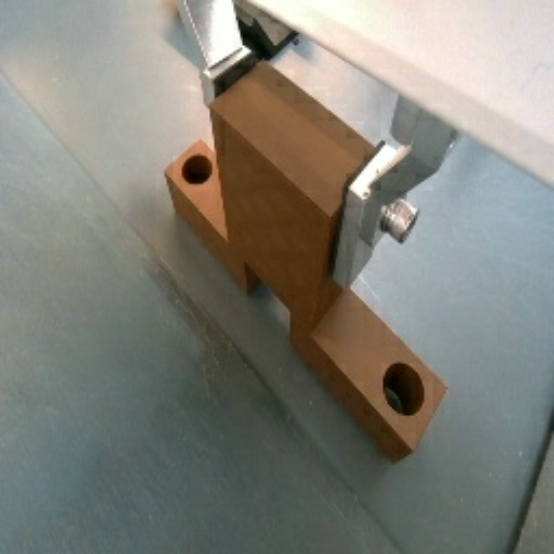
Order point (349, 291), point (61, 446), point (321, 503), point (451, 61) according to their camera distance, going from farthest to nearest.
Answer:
point (349, 291) > point (321, 503) > point (61, 446) > point (451, 61)

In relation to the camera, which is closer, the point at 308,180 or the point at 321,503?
the point at 308,180

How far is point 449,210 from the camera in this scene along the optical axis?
0.240m

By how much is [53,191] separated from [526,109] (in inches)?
8.75

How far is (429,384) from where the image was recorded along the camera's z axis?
0.531 feet

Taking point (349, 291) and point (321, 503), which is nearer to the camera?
point (321, 503)

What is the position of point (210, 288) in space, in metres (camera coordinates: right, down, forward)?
(-0.038, 0.006, 0.214)

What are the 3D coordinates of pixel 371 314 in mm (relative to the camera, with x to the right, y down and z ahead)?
(52, 15, 176)

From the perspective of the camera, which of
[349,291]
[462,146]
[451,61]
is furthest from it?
[462,146]

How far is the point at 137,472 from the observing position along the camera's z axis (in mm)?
112

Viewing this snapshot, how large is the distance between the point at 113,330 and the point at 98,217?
0.256 ft

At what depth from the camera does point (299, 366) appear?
0.643 feet

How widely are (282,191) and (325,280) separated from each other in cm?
3.6

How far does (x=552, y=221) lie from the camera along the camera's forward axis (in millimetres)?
237

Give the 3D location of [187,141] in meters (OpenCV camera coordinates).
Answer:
(-0.065, -0.078, 0.260)

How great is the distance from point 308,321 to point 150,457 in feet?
0.270

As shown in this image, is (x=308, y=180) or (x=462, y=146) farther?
(x=462, y=146)

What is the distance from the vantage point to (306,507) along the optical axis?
14.1 cm

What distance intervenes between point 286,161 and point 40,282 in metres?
0.114

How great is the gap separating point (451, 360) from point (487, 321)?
0.112 ft

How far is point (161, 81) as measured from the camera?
0.286 meters

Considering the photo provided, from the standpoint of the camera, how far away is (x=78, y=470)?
0.105m

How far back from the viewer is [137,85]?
284 millimetres
